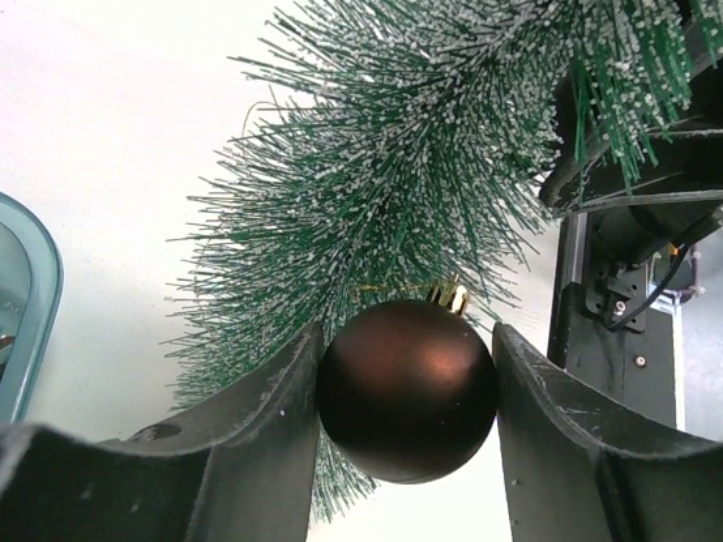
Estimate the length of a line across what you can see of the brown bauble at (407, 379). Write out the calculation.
Real size ≈ 4.5 cm
Endpoints: (407, 301), (407, 483)
Size in the image = 483 - 301 = 182 px
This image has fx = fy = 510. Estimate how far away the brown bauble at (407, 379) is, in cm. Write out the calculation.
Distance = focal length · real size / size in the image = 510 · 4.5 / 182 = 12.6 cm
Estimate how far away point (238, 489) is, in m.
0.065
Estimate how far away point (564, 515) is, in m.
0.073
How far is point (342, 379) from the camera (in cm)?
12.3
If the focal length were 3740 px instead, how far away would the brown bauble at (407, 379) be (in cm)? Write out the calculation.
Distance = focal length · real size / size in the image = 3740 · 4.5 / 182 = 92.5 cm
